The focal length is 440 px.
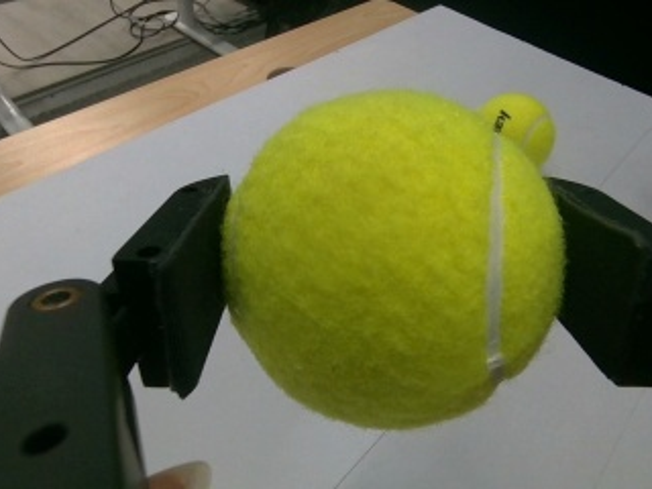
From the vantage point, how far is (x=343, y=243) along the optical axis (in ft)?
0.23

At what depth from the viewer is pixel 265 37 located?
1.93 m

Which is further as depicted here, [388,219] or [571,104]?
[571,104]

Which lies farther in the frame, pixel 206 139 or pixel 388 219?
pixel 206 139

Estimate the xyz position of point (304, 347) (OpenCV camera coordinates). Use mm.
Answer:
(-4, 18, 78)

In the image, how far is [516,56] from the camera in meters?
0.49

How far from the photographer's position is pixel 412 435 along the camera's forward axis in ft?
0.73

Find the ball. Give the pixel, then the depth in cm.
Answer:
[392,253], 6.9 cm

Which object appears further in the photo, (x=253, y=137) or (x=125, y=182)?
(x=253, y=137)

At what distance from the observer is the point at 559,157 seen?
0.38 metres

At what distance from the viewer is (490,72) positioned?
0.47 meters

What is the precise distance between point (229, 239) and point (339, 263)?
30 millimetres

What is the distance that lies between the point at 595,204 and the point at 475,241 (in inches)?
1.55

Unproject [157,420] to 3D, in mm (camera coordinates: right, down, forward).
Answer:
(-85, 89, 228)

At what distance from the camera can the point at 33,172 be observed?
0.38 meters

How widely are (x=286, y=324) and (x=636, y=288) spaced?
0.06 m

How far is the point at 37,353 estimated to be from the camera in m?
0.06

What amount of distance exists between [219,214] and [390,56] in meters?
0.45
